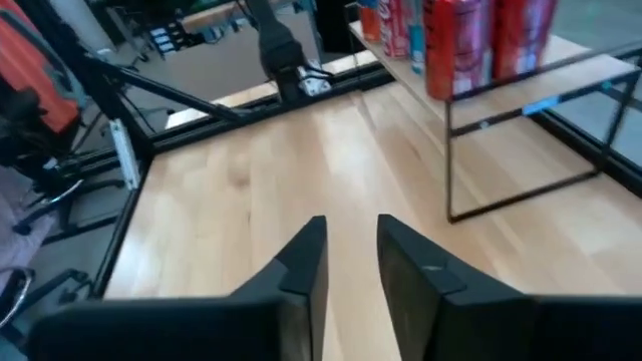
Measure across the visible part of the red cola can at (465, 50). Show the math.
Real span ≈ 6.1 cm
Edges: (426, 50), (491, 50)
Span in pixels = 491 - 426 = 65 px
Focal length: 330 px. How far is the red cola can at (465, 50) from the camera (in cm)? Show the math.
Distance = focal length * real span / span in pixels = 330 * 6.1 / 65 = 31.0 cm
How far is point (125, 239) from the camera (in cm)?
56.3
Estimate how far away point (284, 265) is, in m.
0.07
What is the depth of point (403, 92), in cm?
68.0
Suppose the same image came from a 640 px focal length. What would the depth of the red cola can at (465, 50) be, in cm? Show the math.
Distance = focal length * real span / span in pixels = 640 * 6.1 / 65 = 60.1 cm
